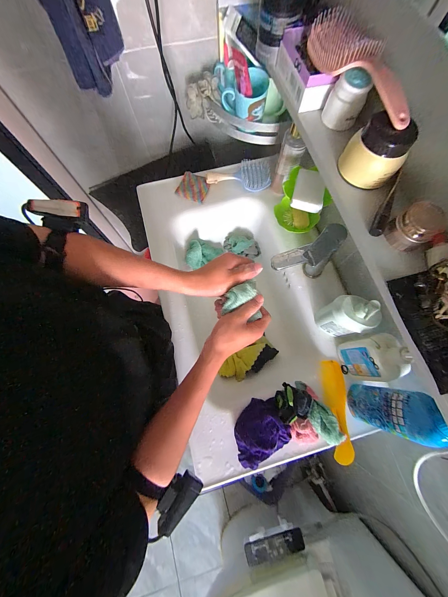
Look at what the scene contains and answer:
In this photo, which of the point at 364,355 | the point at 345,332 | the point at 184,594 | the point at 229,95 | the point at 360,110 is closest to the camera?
the point at 360,110

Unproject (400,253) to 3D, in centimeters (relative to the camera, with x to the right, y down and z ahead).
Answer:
(24.7, -6.3, 30.3)

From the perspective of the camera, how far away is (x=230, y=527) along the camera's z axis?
100.2 centimetres

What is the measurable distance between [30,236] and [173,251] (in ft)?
1.264

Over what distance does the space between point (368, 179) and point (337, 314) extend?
23.7cm

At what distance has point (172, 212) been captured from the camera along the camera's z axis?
632 mm

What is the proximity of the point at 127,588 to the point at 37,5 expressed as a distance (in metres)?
0.936

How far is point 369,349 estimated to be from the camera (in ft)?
1.336

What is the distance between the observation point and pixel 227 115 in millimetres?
568

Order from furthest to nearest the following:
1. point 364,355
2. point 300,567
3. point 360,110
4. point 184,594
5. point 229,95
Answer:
point 184,594, point 300,567, point 229,95, point 364,355, point 360,110

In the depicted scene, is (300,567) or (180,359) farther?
(300,567)

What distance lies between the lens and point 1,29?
44.6cm

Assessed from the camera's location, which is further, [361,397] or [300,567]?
[300,567]

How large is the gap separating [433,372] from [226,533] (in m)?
1.246

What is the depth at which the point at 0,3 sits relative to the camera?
1.354 ft

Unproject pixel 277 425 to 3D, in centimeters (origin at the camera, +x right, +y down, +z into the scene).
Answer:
(10.6, 25.5, 43.4)

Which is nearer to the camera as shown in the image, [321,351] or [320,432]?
[320,432]

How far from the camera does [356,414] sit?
1.485 feet

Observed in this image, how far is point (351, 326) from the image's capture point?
0.434 m

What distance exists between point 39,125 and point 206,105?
1.592 feet

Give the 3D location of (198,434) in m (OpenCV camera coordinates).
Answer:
(-0.055, 0.295, 0.470)

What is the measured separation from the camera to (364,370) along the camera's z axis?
0.438m

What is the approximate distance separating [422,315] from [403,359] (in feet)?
0.440
